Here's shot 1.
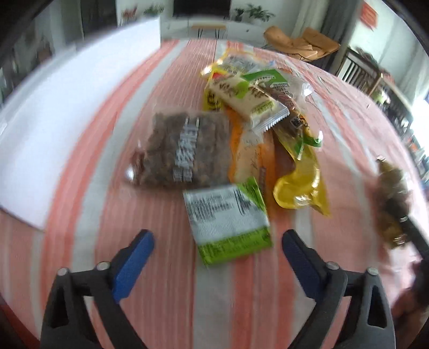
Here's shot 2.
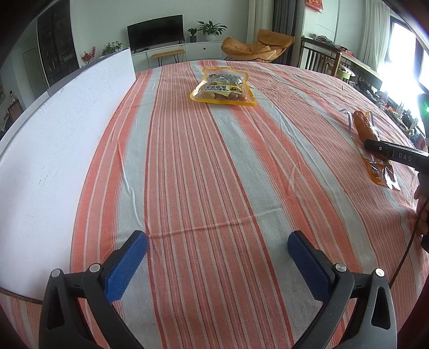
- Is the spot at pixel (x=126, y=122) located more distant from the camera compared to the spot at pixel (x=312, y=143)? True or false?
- true
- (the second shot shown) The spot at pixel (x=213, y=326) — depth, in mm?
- Roughly 77mm.
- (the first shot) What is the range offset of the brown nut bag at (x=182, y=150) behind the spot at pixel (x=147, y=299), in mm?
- The brown nut bag at (x=182, y=150) is 39mm farther back.
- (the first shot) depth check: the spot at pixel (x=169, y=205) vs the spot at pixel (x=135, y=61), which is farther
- Probably the spot at pixel (x=135, y=61).
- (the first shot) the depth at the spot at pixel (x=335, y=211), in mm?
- It's 147mm away.
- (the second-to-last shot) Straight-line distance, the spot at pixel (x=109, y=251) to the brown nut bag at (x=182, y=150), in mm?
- It comes to 108mm.
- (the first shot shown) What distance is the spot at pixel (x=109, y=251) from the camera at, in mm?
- 109mm, roughly.
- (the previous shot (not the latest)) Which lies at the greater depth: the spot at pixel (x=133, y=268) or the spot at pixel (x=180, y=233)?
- The spot at pixel (x=180, y=233) is the farther one.
